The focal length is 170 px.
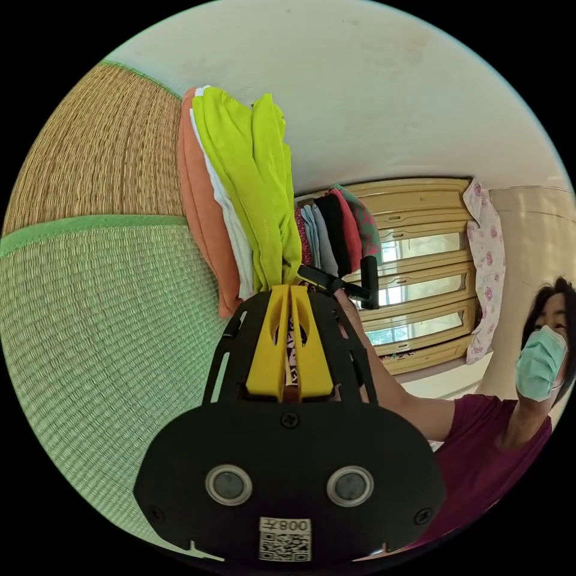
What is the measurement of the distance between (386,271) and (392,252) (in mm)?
168

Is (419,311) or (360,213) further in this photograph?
(419,311)

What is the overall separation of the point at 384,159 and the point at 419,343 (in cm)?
164.0

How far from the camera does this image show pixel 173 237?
0.610ft

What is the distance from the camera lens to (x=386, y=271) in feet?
4.234

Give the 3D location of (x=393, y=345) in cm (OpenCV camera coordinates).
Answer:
(103.2, 52.0, 143.5)

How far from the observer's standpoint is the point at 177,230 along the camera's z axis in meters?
0.193

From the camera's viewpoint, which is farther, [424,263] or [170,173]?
[424,263]

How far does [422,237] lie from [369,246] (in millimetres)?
755

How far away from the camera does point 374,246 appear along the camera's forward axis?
2.745ft

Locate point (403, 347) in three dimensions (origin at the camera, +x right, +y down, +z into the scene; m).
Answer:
(1.140, 0.539, 1.411)

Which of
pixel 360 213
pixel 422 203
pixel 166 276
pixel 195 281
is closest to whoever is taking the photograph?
pixel 166 276

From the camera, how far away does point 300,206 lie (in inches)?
34.93

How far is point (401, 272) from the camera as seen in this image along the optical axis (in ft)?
4.115

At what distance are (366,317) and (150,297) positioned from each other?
1.609 meters

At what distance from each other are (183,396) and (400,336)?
5.901 ft

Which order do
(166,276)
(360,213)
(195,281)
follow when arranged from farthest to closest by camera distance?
(360,213) > (195,281) > (166,276)

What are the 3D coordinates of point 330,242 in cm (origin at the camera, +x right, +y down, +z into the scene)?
(21.6, -26.9, 85.2)

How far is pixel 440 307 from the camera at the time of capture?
1.237 m

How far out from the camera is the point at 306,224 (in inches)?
32.29

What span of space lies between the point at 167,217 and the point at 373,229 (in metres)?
0.919

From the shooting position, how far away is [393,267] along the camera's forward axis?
126.1cm
